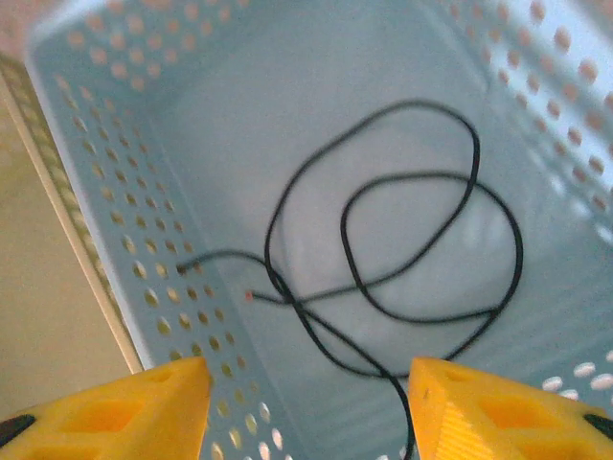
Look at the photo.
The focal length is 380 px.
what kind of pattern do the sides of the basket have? the sides are covered in rows of small rounded holes.
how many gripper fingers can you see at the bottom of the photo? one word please two
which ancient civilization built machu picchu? machu picchu was built by the inca.
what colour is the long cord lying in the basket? the cord is black.
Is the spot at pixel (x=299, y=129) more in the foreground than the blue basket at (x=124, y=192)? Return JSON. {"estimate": false}
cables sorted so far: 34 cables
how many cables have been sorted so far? 34 cables
